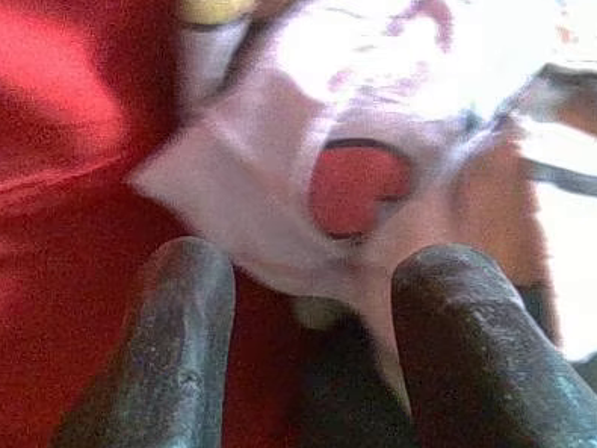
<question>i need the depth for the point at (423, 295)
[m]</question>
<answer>roughly 0.090 m</answer>
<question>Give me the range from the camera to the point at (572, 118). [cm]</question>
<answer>roughly 28.8 cm</answer>
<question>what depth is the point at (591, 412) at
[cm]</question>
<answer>roughly 6.2 cm</answer>
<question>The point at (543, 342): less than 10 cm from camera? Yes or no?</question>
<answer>yes</answer>
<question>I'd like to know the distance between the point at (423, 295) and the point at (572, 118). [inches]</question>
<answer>roughly 9.2 in</answer>
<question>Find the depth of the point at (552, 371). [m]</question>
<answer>roughly 0.066 m</answer>
